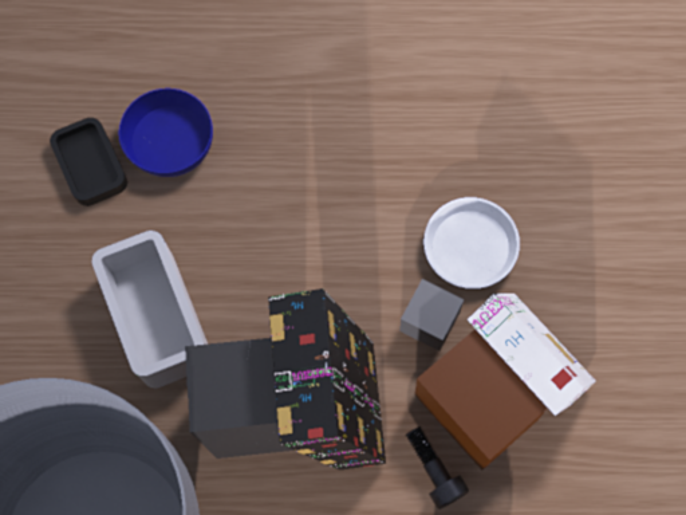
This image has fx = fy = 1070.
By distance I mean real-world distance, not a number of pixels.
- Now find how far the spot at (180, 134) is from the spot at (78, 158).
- 9.1 cm
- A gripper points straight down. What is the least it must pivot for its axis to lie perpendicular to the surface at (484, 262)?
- 0 deg
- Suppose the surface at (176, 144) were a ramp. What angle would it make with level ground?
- 0 deg
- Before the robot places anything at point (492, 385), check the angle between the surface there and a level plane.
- 0 deg
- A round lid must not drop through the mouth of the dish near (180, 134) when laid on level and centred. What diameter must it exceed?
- 7.8 cm
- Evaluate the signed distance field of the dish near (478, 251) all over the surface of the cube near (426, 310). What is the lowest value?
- 1.5 cm
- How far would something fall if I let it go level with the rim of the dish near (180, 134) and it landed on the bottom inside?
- 2.2 cm
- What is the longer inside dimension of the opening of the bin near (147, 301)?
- 10.0 cm
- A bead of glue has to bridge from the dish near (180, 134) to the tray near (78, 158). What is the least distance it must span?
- 0.9 cm
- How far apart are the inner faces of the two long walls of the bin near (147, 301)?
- 4.5 cm
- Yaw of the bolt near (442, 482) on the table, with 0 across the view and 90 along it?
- 61 deg
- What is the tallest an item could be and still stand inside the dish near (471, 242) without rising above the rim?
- 1.2 cm
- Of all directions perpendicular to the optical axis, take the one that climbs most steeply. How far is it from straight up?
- 71 deg
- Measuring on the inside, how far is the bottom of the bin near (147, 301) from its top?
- 4.0 cm
